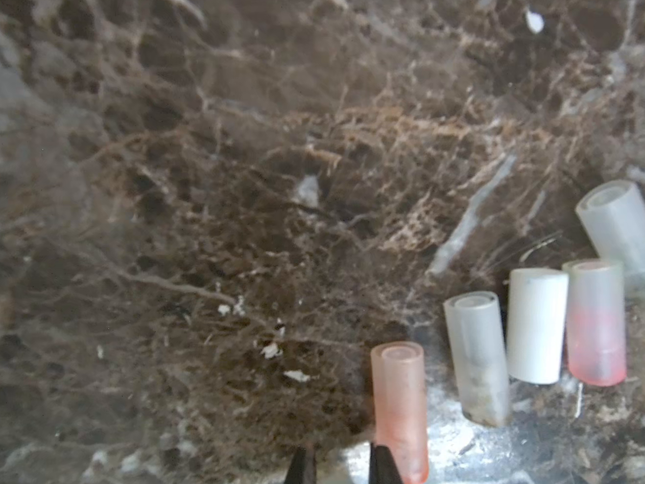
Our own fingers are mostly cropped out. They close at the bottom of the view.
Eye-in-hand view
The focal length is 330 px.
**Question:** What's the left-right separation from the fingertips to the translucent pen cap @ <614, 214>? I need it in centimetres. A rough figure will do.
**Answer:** The lateral offset of the translucent pen cap @ <614, 214> from the gripper fingertips is 8 cm to the right.

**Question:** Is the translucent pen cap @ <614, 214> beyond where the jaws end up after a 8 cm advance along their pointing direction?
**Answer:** no

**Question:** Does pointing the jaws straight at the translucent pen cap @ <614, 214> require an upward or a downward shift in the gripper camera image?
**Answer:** In image space, the end effector points at the translucent pen cap @ <614, 214> after moving up.

